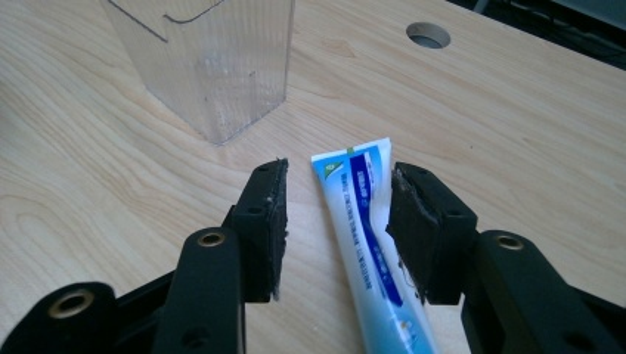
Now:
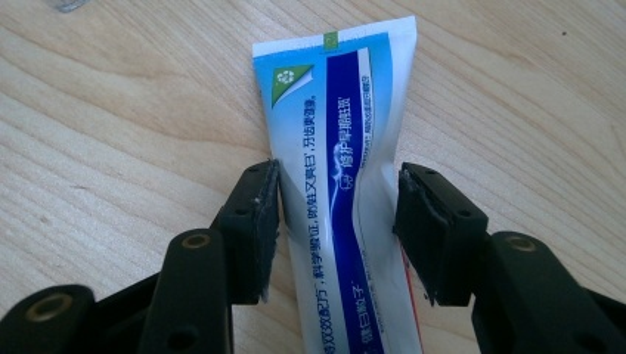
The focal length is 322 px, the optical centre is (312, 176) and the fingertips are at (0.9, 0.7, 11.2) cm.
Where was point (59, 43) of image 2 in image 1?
[215, 159]
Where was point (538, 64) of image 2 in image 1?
[461, 161]
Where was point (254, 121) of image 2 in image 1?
[312, 191]
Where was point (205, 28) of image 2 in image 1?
[286, 151]
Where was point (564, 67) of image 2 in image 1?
[476, 162]
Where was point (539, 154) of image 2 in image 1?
[473, 205]
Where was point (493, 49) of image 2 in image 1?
[435, 155]
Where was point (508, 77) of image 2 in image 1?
[446, 167]
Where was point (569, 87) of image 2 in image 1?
[481, 171]
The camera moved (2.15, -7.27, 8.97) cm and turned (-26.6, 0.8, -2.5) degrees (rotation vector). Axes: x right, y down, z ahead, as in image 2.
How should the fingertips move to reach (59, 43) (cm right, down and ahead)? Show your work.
In image 1: (215, 159)
Lens distortion: small
Without the rotation = (215, 159) rotated by (26.6, -0.8, 2.5) degrees = (199, -13)
Parallax in x = 199 - 59 = 140 px
Pixels from centre = 199 - 312 = -113 px
Depth = (focal length * move right - pixels from centre * move ahead) / parallax = (322 * 2.15 - (-113) * 8.97) / 140 = (692.3 - (-1013.61)) / 140 = 1705.91 / 140 = 12.2 cm
Right of the camera = (x - centre x) * depth / focal length = (59 - 312) * 12.2 / 322 = -9.6 cm
Down from the camera = (y - centre y) * depth / focal length = (43 - 176) * 12.2 / 322 = -5.0 cm
Offset = (right, down, depth) - fingertips = (-9.6, -5.0, 12.2) - (0.9, 0.7, 11.2) = (-10.5, -5.7, 1.0) cm
Would the fingertips close on that exact spot? no
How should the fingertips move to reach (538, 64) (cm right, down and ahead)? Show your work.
In image 1: (461, 161)
Lens distortion: small
Without the rotation = (461, 161) rotated by (26.6, -0.8, 2.5) degrees = (480, 4)
Parallax in y = 4 - 64 = -60 px
Pixels from centre = 4 - 176 = -172 px
Depth = (focal length * move down - pixels from centre * move ahead) / parallax = (322 * (-7.27) - (-172) * 8.97) / (-60) = (-2340.94 - (-1542.84)) / (-60) = -798.1 / (-60) = 13.3 cm
Right of the camera = (x - centre x) * depth / focal length = (538 - 312) * 13.3 / 322 = 9.3 cm
Down from the camera = (y - centre y) * depth / focal length = (64 - 176) * 13.3 / 322 = -4.6 cm
Offset = (right, down, depth) - fingertips = (9.3, -4.6, 13.3) - (0.9, 0.7, 11.2) = (8.4, -5.3, 2.1) cm
Would the fingertips close on that exact spot? no
